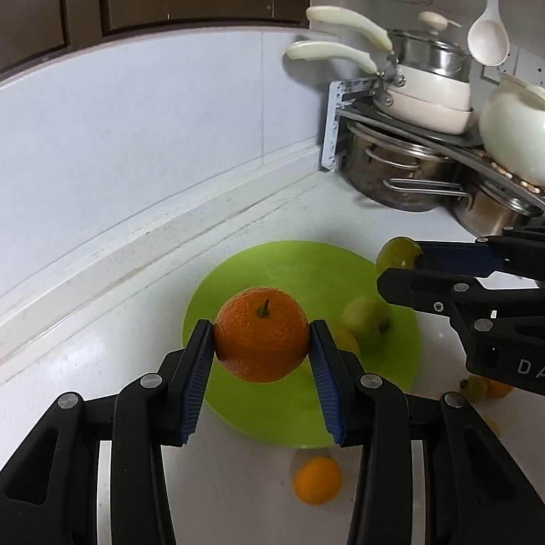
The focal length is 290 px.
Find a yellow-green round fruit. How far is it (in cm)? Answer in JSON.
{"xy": [400, 253], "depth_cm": 14.0}
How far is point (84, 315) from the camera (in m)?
0.273
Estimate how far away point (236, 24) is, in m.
0.308
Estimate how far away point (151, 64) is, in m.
0.220
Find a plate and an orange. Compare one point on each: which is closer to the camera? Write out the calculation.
Plate: at (325, 276), depth ≈ 30.7 cm
Orange: at (262, 336), depth ≈ 10.1 cm
Depths: 10.1 < 30.7
Answer: orange
